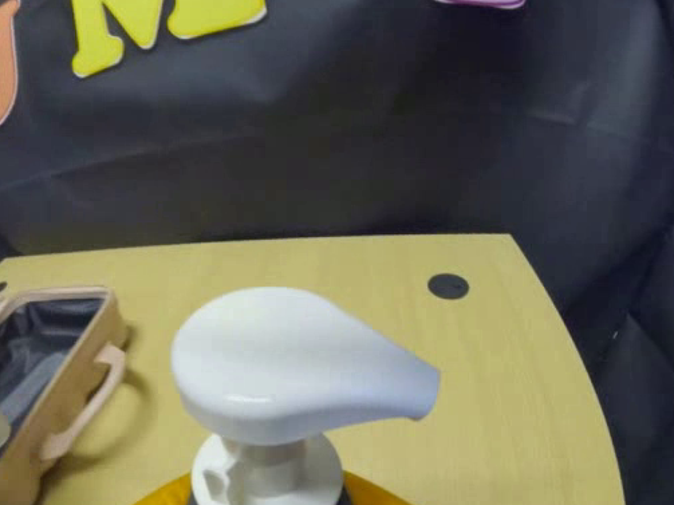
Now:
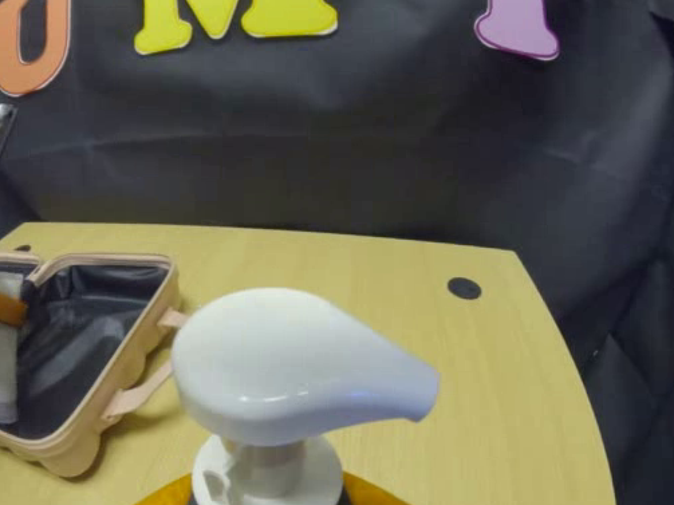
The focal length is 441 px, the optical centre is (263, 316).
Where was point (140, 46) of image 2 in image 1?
[78, 69]
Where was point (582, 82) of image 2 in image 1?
[560, 30]
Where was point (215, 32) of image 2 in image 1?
[144, 42]
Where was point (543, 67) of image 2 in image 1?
[510, 18]
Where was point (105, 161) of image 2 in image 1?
[64, 188]
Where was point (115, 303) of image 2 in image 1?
[68, 337]
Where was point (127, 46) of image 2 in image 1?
[67, 71]
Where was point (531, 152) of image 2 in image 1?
[508, 119]
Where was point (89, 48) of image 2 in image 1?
[35, 79]
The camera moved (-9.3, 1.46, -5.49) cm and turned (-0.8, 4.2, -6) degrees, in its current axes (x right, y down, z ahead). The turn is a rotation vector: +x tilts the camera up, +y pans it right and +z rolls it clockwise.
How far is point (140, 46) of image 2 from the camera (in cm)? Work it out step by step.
Same point in image 1: (78, 69)
Lens distortion: too large to triangulate
Estimated depth: about 60.8 cm
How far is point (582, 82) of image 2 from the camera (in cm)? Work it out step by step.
Same point in image 1: (560, 30)
Lens distortion: too large to triangulate
Estimated depth: about 47.8 cm
